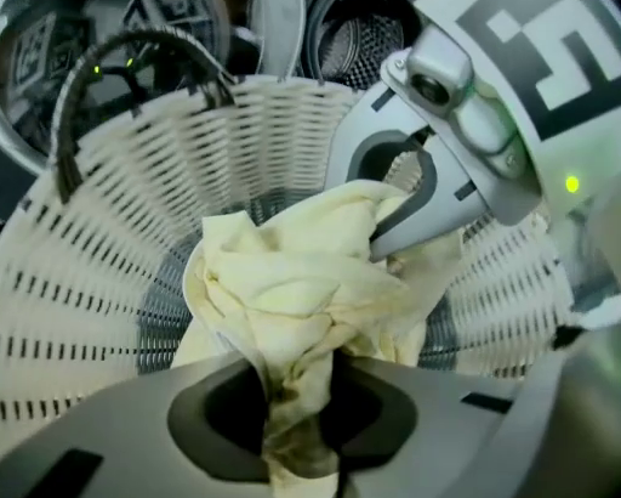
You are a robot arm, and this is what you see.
> The spot at pixel 126,296 and the spot at pixel 141,135: which of them is farther from the lens?
Probably the spot at pixel 126,296.
> i need the depth for the spot at pixel 142,347
Report lengths in meters.
Close to 0.119m.
> How far is the spot at pixel 142,147 from me, looking through this camera (meters)?
Roughly 0.086m from the viewpoint.
> I want to know how far the spot at pixel 195,167 is from the camera. Report lengths in meters.
Its depth is about 0.135m.
> How far into the scene is the spot at pixel 208,117, counting from the camera (meters)?
The depth is 0.112m.
> So how far away from us is the spot at pixel 370,191 in this picture (meters)?
It's roughly 0.127m from the lens.
> Kindly provide the distance between the spot at pixel 195,167 and the spot at pixel 142,147. Report lengths in meters.
Somewhere around 0.051m.
